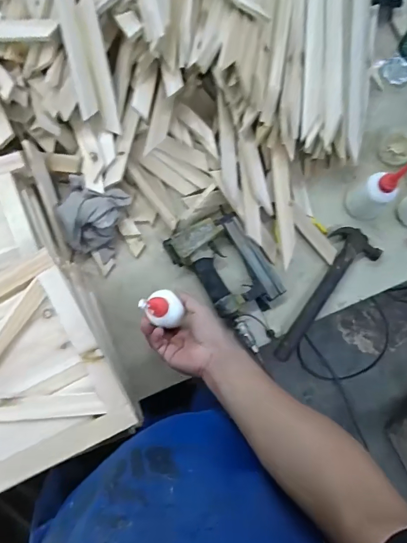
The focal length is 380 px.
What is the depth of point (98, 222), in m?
0.631
